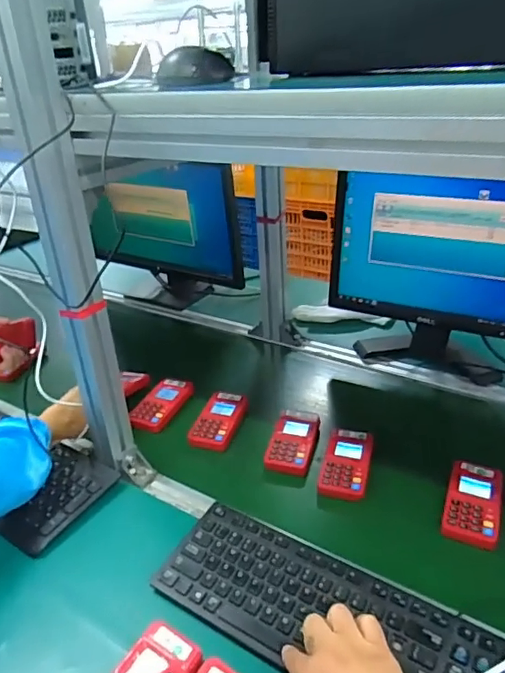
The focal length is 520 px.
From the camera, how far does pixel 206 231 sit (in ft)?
3.644

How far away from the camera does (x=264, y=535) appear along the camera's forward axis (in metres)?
0.606

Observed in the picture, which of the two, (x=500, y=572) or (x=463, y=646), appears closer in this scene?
(x=463, y=646)

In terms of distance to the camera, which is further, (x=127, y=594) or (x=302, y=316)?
(x=302, y=316)

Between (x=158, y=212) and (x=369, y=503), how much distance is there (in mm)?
725

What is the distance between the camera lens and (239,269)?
1.119 meters

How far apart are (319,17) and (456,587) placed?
68.8cm

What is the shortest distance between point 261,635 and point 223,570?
0.080 meters

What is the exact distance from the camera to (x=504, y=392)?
85.3 cm

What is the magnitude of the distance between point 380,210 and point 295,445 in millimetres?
428

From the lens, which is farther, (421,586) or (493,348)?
(493,348)

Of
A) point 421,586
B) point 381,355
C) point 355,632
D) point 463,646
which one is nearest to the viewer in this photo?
point 355,632

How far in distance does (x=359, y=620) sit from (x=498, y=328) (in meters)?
0.574

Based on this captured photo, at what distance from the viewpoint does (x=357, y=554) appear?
0.764 metres

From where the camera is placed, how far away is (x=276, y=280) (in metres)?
0.999

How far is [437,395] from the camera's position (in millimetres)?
893

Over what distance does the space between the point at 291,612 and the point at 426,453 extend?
47.2cm

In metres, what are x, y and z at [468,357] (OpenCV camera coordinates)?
(0.384, 0.038, 0.927)

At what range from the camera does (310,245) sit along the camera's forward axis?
6.337ft

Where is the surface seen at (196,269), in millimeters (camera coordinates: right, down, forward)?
(-128, -154, 1188)

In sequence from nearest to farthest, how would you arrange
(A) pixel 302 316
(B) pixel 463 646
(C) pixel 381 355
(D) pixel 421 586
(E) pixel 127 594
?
(B) pixel 463 646 < (E) pixel 127 594 < (D) pixel 421 586 < (C) pixel 381 355 < (A) pixel 302 316

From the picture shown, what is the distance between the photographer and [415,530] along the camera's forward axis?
2.478ft

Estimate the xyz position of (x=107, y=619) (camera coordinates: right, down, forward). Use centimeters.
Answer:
(-15.1, 29.5, 54.8)
